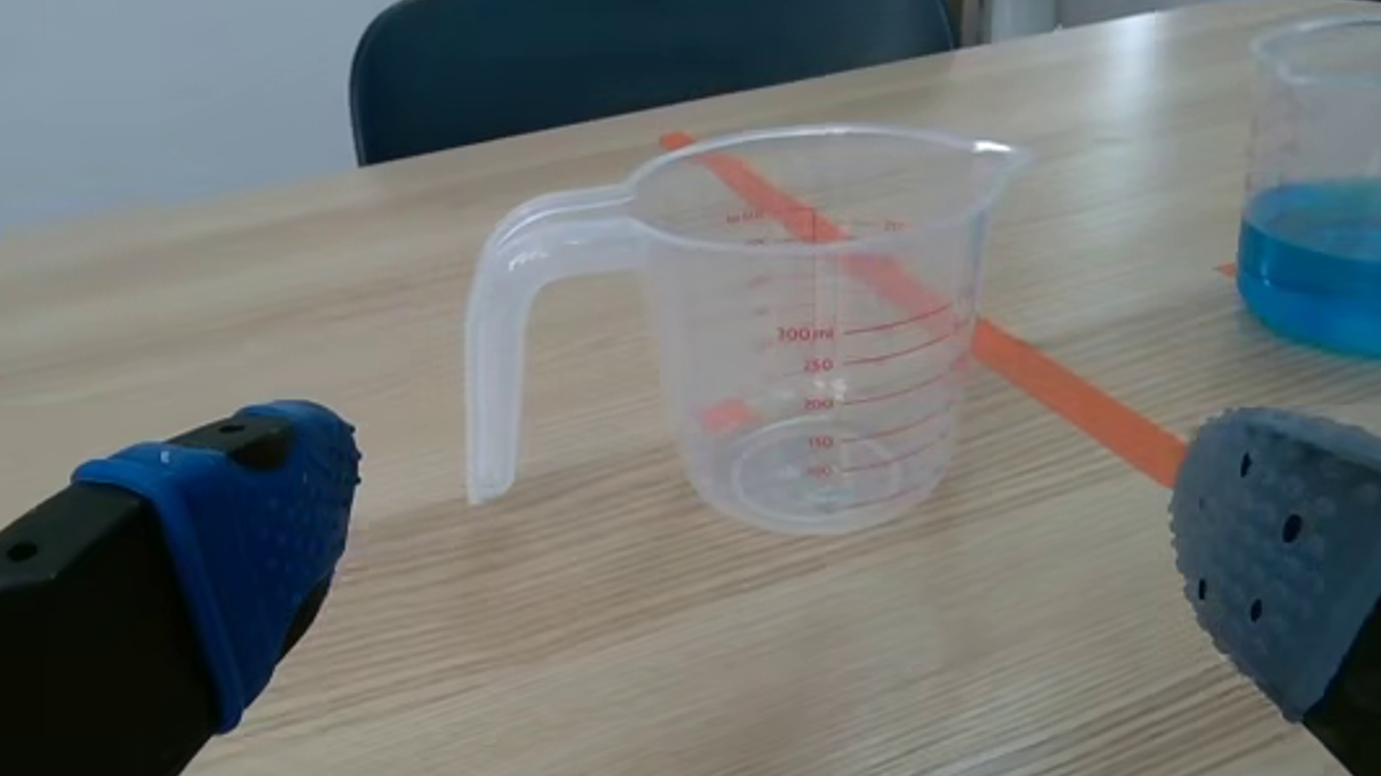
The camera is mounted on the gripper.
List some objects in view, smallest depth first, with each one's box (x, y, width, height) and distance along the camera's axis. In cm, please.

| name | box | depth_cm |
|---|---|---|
| clear plastic measuring cup | [467, 127, 558, 405] | 21.9 |
| orange tape strip | [662, 132, 524, 356] | 28.6 |

